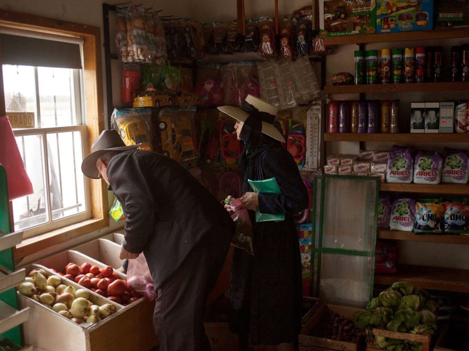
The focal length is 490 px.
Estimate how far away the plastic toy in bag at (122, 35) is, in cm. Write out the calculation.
Edges: (120, 8), (121, 60)
Actual size ≈ 37.3 cm
Size in pixels = √((121 − 120)² + (60 − 8)²) = 52 px
Depth = focal length × actual size ÷ size in pixels = 490 × 37.3 ÷ 52 = 351.5 cm
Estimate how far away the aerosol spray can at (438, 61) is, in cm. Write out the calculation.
Edges: (438, 46), (437, 81)
Actual size ≈ 25.8 cm
Size in pixels = √((438 − 437)² + (81 − 46)²) = 35 px
Depth = focal length × actual size ÷ size in pixels = 490 × 25.8 ÷ 35 = 361.2 cm
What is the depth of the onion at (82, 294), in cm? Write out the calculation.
Edges: (74, 294), (89, 294)
Actual size ≈ 8.1 cm
Size in pixels = 89 − 74 = 15 px
Depth = focal length × actual size ÷ size in pixels = 490 × 8.1 ÷ 15 = 264.6 cm
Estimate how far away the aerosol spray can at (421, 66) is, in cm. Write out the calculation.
Edges: (420, 47), (420, 82)
Actual size ≈ 25.7 cm
Size in pixels = 82 − 47 = 35 px
Depth = focal length × actual size ÷ size in pixels = 490 × 25.7 ÷ 35 = 359.8 cm
